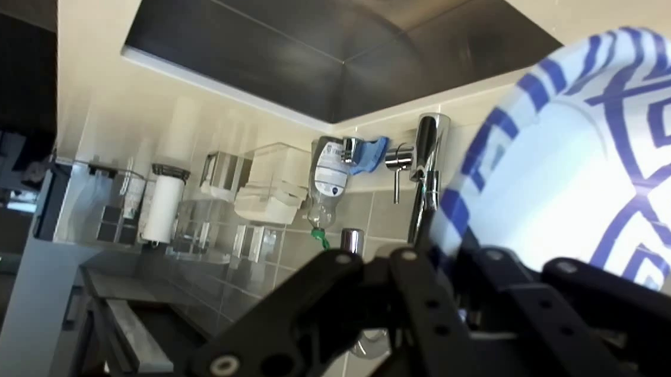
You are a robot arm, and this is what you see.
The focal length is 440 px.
Depth comparison of point 130,339 and point 277,168: the farther is point 130,339.
Depth comparison of point 227,134 and point 9,290: the farther is point 9,290.
Depth comparison of point 154,355 and point 410,299: the farther is point 154,355.
The distance from the camera to point 455,304 is 9.5 cm.
The distance separating point 9,290 and point 227,134 is roughly 209.6 cm.
